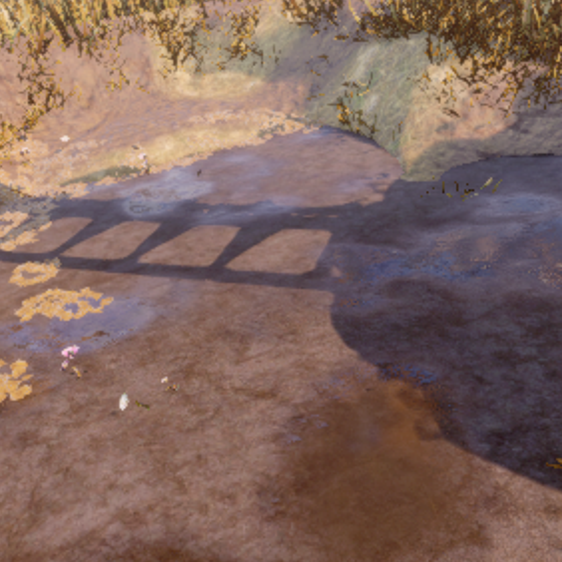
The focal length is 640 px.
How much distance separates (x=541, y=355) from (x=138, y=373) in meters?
3.45

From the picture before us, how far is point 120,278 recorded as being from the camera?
7.52 m

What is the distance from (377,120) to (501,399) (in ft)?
23.1

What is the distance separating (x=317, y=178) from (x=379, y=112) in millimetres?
2210

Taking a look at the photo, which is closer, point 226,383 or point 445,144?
point 226,383

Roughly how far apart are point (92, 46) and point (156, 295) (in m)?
9.54

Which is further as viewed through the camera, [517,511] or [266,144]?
[266,144]

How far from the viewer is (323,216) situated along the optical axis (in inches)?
326

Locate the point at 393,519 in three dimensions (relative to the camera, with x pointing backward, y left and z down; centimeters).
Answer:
(-398, -71, 151)

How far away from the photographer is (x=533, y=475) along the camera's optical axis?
13.6 ft

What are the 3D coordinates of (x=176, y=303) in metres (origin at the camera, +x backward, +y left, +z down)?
(-6.79, 1.13, 0.25)

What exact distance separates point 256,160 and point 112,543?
7604 mm

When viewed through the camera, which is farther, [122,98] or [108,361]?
[122,98]

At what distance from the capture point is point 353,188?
29.5 feet

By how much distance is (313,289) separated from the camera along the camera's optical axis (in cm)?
666

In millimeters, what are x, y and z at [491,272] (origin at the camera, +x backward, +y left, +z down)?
(-6501, -2097, -78)

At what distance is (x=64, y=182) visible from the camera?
36.1 feet

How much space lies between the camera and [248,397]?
17.2ft

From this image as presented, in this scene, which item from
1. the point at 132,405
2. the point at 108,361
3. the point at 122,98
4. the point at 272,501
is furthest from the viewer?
the point at 122,98

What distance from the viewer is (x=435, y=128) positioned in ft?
31.9

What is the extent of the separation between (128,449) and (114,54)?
12265 mm

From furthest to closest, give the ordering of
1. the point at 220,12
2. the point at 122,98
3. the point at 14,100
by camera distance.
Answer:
the point at 220,12, the point at 122,98, the point at 14,100

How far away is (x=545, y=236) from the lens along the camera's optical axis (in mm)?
7014
